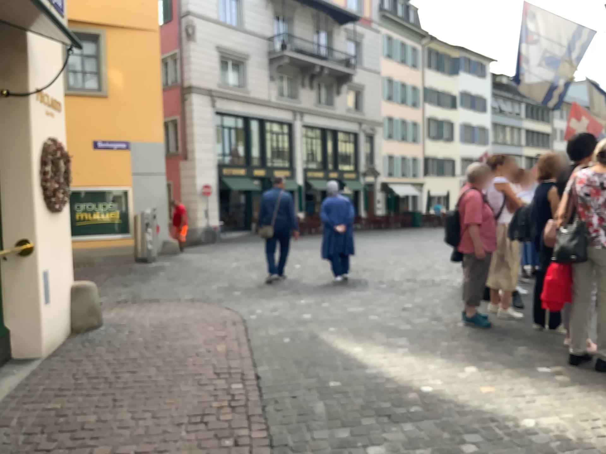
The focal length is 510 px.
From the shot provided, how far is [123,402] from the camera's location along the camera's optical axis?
3391 millimetres

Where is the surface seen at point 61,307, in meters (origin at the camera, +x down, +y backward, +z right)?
(0.74, -4.72, -2.19)

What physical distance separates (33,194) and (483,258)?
4.02 metres

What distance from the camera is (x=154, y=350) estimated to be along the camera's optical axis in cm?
453

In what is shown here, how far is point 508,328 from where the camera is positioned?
470 cm

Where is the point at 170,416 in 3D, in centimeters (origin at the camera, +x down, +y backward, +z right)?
(117, -317, -79)

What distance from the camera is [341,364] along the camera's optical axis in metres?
3.97

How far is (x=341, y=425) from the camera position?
2.94 metres

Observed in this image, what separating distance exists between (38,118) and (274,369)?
287 cm

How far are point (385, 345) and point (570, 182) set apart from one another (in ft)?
6.36

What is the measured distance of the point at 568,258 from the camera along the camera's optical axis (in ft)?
12.1

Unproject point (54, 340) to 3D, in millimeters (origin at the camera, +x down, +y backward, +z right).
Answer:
(1007, -4531, -2163)

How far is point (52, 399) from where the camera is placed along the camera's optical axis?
346 cm

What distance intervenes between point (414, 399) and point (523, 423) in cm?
65

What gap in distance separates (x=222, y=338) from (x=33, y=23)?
3.06 m

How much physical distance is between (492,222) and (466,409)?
2.26 m

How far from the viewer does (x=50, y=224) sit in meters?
4.48

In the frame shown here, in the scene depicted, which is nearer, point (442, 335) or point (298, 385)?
point (298, 385)

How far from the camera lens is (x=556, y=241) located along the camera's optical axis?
3.74 metres
